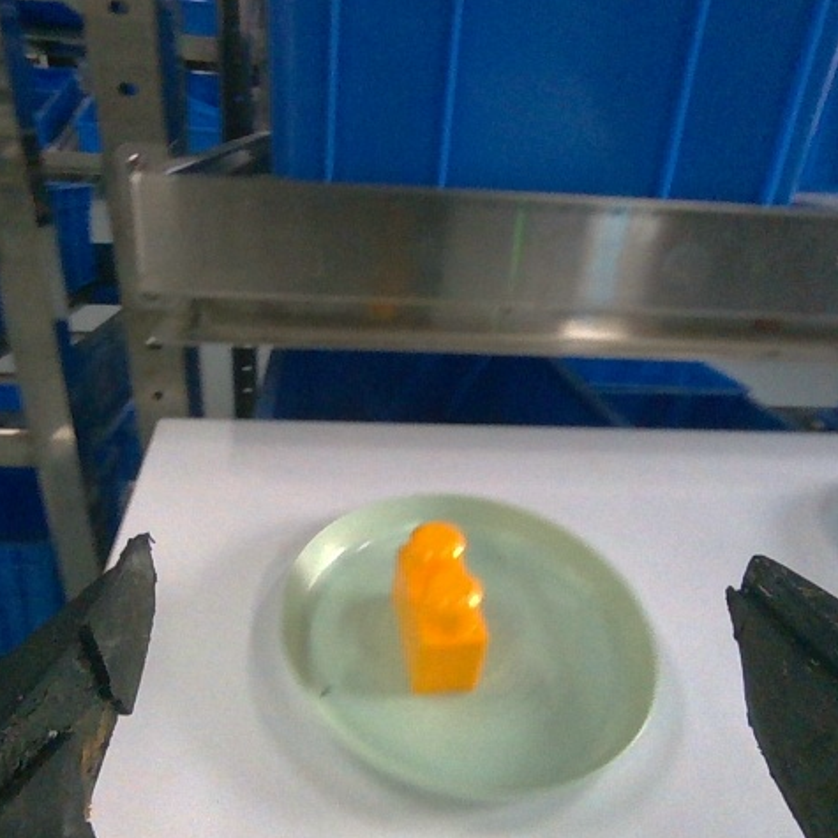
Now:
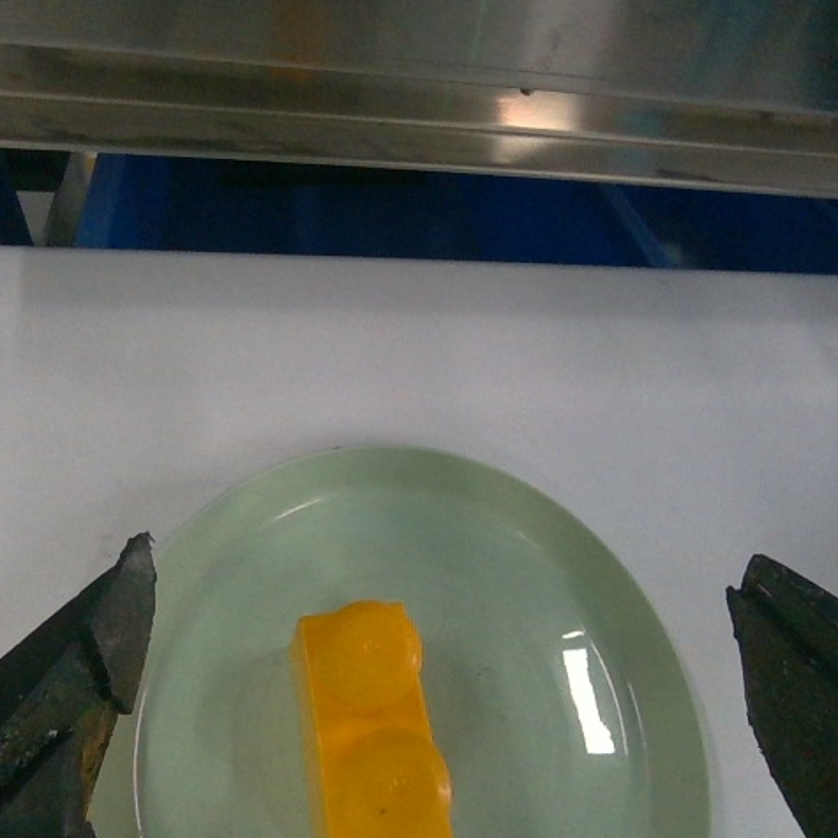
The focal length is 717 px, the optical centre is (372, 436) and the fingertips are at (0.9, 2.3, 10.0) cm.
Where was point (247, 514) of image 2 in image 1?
[367, 527]
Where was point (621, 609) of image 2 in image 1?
[604, 584]
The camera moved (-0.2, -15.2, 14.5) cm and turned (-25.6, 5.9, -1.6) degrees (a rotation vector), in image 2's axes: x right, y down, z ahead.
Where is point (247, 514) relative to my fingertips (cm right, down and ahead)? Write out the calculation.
Same point in image 1: (367, 527)
Lens distortion: small
Without the rotation = (367, 527) rotated by (25.6, -5.9, 1.6) degrees = (292, 196)
Shift in y = 196 − 514 = -318 px
Pixels from centre = 196 − 436 = -240 px
Depth = (focal length × move down − pixels from centre × move ahead) / shift = (717 × (-15.2) − (-240) × 14.5) / (-318) = (-10898.4 − (-3480)) / (-318) = -7418.4 / (-318) = 23.3 cm
Right of the camera = (x − centre x) × depth / focal length = (247 − 372) × 23.3 / 717 = -4.1 cm
Down from the camera = (y − centre y) × depth / focal length = (514 − 436) × 23.3 / 717 = 2.5 cm
Offset = (right, down, depth) − fingertips = (-4.1, 2.5, 23.3) − (0.9, 2.3, 10.0) = (-5.0, 0.2, 13.3) cm
Would the fingertips close on that exact spot? no
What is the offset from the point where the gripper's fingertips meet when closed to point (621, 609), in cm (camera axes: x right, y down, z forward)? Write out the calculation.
Same point in image 1: (604, 584)
Lens distortion: small
Without the rotation = (604, 584) rotated by (25.6, -5.9, 1.6) degrees = (525, 264)
Shift in y = 264 − 609 = -345 px
Pixels from centre = 264 − 436 = -172 px
Depth = (focal length × move down − pixels from centre × move ahead) / shift = (717 × (-15.2) − (-172) × 14.5) / (-345) = (-10898.4 − (-2494)) / (-345) = -8404.4 / (-345) = 24.4 cm
Right of the camera = (x − centre x) × depth / focal length = (621 − 372) × 24.4 / 717 = 8.5 cm
Down from the camera = (y − centre y) × depth / focal length = (609 − 436) × 24.4 / 717 = 5.9 cm
Offset = (right, down, depth) − fingertips = (8.5, 5.9, 24.4) − (0.9, 2.3, 10.0) = (7.6, 3.6, 14.4) cm
Would the fingertips close on that exact spot? no
